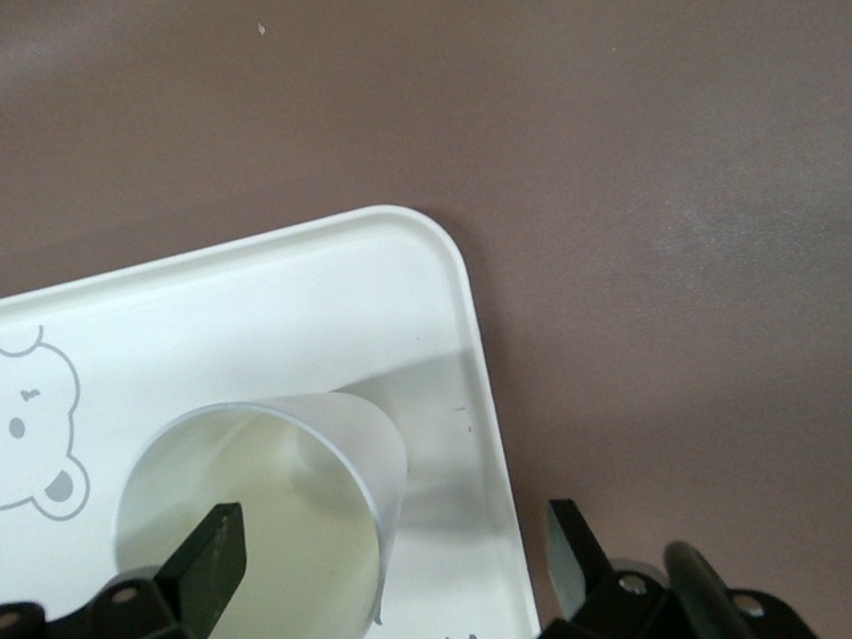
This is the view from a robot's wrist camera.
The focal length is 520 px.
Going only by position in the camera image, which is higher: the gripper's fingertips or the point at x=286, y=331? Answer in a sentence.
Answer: The point at x=286, y=331 is higher in the camera image.
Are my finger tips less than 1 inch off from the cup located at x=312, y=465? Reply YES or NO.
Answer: NO.
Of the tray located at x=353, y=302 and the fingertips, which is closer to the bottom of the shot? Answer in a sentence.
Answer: The fingertips are nearer the bottom of the shot than the tray located at x=353, y=302.
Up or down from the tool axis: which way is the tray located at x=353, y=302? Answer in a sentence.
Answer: For pointing at the tray located at x=353, y=302, the required vertical shift in the tool frame is up.
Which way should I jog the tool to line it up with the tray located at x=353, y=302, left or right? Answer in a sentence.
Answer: Compared with the jaws, the tray located at x=353, y=302 is off to the left.
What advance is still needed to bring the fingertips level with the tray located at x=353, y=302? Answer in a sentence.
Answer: The gripper's remaining advance to be level with the tray located at x=353, y=302 is 54 millimetres.
